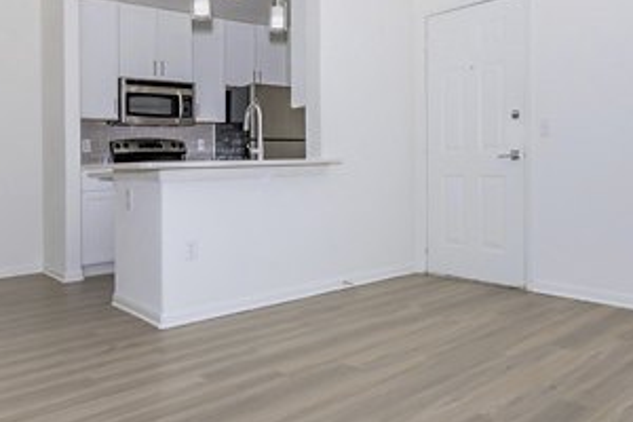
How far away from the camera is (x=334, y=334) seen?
3.27 meters

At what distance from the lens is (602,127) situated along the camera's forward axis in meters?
3.51

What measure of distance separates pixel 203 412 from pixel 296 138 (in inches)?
162

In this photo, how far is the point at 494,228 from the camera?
169 inches

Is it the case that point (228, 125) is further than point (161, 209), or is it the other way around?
point (228, 125)

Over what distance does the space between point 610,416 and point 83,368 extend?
2359mm

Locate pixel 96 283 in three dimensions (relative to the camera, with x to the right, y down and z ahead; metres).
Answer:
(-1.75, 0.58, 5.10)

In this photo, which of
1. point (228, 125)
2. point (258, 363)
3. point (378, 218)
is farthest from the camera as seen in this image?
point (228, 125)

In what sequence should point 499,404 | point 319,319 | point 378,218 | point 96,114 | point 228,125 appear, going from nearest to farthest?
point 499,404 → point 319,319 → point 378,218 → point 96,114 → point 228,125

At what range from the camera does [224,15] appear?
20.9ft

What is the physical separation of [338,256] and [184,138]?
9.47 feet

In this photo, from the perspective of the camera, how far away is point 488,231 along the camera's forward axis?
4330 millimetres

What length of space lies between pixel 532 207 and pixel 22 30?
15.2ft

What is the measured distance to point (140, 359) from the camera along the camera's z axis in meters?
3.05

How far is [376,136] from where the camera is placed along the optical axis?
4624 millimetres

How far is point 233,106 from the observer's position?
21.5 feet

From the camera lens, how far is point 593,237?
3.61 m

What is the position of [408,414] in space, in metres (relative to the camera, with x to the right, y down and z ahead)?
(0.36, 0.77, 2.23)

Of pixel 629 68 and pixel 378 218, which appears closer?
pixel 629 68

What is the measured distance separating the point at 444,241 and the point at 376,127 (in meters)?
1.08

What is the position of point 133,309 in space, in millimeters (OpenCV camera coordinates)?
(-1136, 616, 3992)

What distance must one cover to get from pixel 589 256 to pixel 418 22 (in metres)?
2.38

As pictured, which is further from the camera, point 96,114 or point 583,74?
point 96,114
